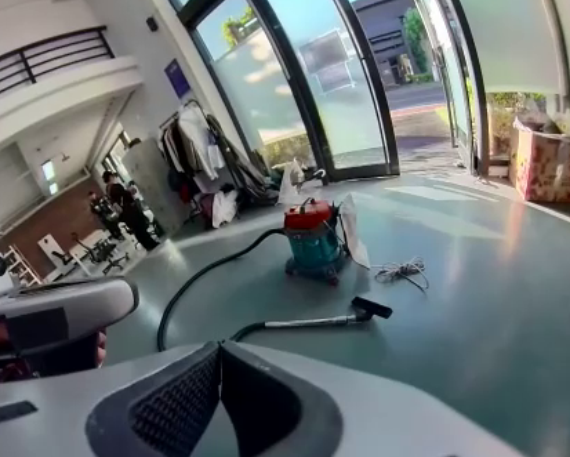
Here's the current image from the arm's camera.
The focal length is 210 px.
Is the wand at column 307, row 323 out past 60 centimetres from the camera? yes
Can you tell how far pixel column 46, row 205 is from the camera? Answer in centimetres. 327.7
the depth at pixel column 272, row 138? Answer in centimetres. 257.8
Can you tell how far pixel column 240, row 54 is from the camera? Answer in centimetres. 201.4
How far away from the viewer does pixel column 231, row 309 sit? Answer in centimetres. 124.8
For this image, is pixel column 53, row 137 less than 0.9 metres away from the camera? no
